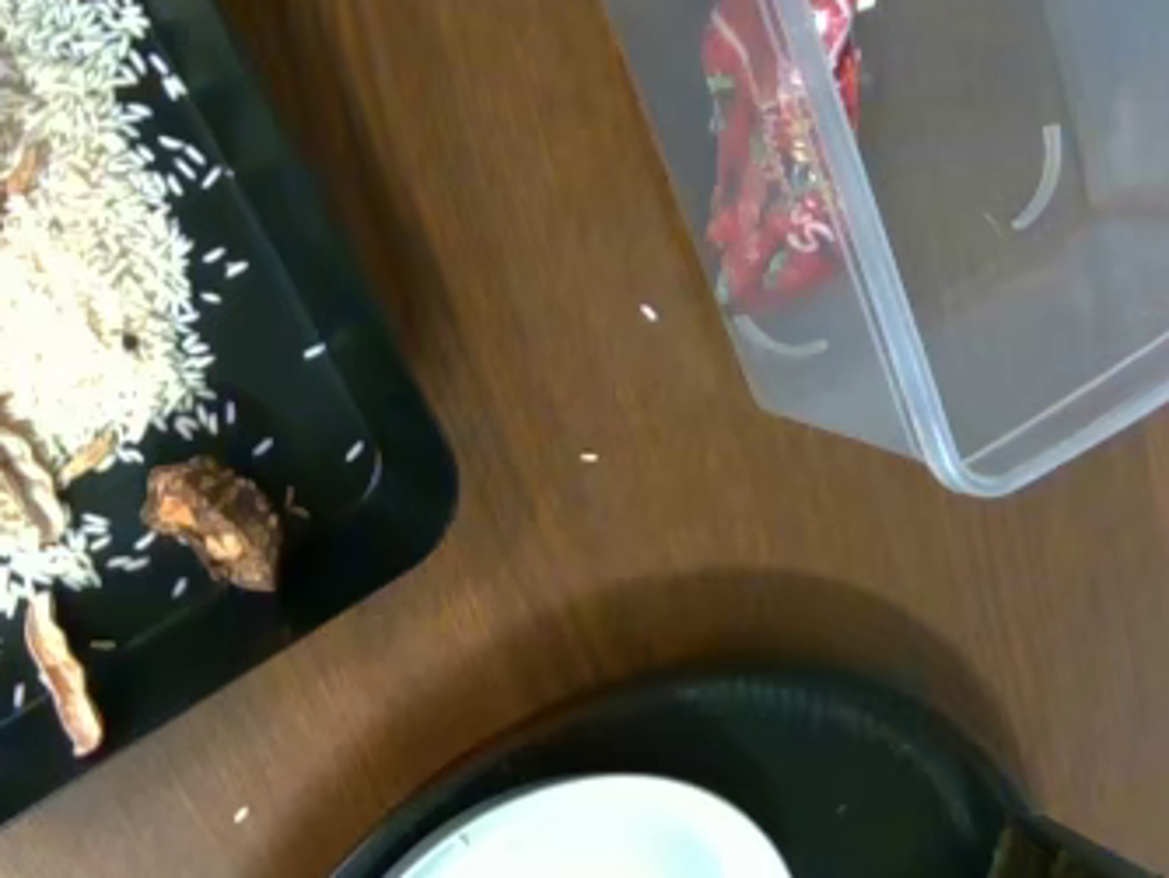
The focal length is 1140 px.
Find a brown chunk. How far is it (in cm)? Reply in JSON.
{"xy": [211, 512], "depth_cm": 30.7}
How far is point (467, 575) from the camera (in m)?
0.36
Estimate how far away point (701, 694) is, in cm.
38.4
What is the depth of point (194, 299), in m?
0.31
